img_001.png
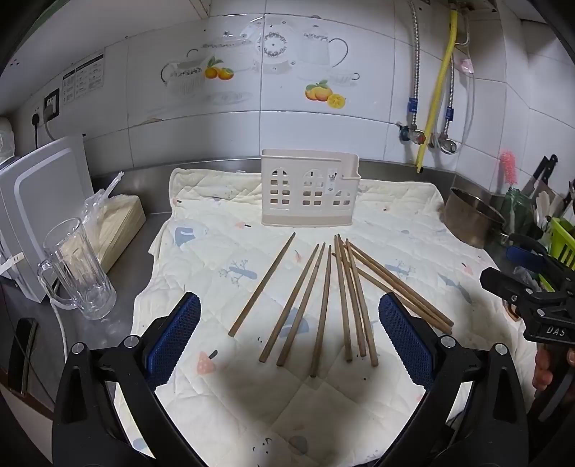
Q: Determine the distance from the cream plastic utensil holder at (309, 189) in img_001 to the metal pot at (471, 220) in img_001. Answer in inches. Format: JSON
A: {"result_in": 15.4}
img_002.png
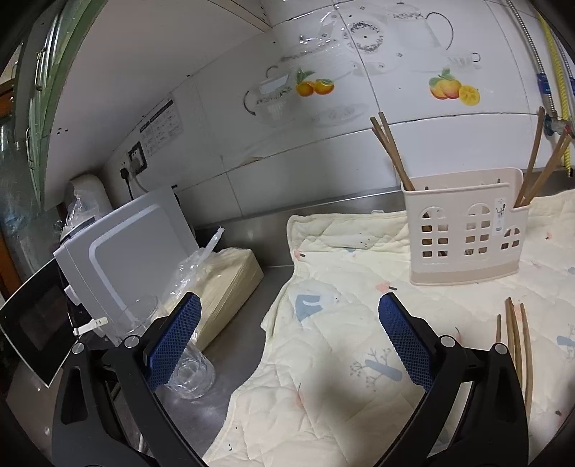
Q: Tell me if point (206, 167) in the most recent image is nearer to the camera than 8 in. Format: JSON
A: {"result": false}
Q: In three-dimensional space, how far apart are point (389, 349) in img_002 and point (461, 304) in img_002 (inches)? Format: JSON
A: {"result_in": 4.6}
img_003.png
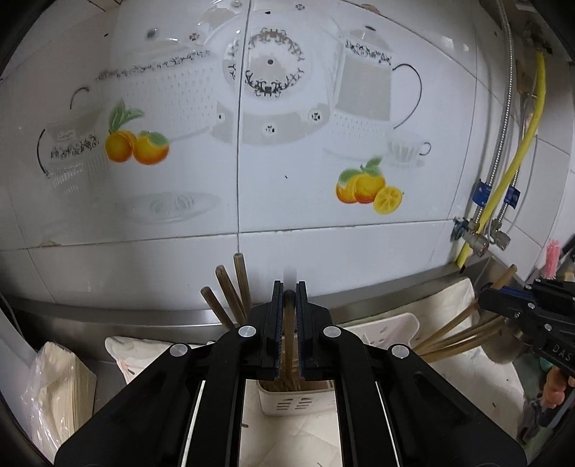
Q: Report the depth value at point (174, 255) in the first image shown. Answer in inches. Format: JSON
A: {"result_in": 13.3}
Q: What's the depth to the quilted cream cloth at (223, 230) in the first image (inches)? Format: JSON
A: {"result_in": 16.3}
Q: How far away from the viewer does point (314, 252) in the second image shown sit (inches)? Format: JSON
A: {"result_in": 15.9}
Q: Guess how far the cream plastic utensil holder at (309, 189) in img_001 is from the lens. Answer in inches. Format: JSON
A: {"result_in": 15.9}
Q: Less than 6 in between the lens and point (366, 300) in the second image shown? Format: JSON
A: {"result": false}
